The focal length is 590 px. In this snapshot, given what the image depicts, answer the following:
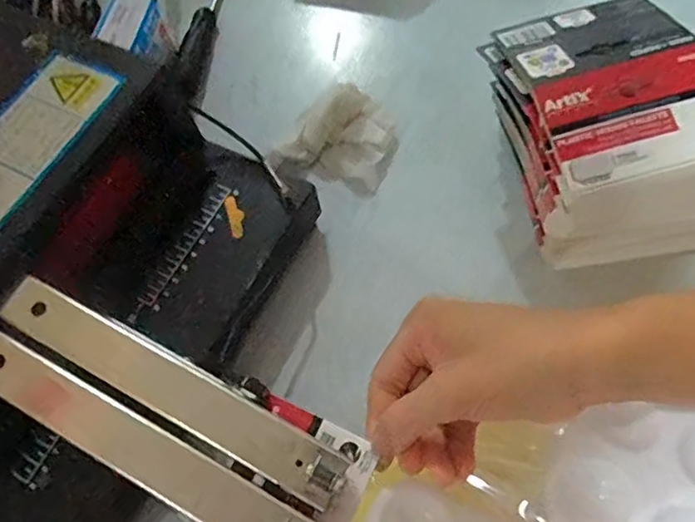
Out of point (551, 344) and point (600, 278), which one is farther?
point (600, 278)

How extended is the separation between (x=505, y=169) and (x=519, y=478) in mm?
233

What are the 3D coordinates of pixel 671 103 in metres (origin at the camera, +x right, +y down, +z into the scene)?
(0.176, -0.086, 0.324)

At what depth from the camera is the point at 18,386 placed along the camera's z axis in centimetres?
28.5

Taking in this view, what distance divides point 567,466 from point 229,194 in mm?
255

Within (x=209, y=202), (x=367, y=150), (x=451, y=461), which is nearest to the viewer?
(x=451, y=461)

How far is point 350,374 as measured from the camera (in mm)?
372

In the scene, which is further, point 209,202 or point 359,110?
point 359,110

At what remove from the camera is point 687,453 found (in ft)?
0.91

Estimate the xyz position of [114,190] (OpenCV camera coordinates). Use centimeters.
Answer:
(-13.8, -4.1, 35.1)

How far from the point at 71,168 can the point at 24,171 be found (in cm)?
2.3

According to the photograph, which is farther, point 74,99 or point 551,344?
point 74,99

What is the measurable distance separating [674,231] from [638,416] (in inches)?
5.80

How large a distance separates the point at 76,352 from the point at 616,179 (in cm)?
29.2

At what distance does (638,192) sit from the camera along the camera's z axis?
0.33m

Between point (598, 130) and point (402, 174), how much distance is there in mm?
156

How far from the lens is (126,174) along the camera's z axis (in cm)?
35.6

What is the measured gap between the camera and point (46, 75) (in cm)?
35.1

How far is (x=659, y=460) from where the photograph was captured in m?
0.28

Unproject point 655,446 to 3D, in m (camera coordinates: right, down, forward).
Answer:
(0.145, 0.087, 0.279)

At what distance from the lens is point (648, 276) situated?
39.2 cm

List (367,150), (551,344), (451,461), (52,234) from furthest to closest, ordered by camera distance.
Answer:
(367,150)
(52,234)
(451,461)
(551,344)

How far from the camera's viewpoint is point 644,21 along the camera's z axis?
1.153 feet
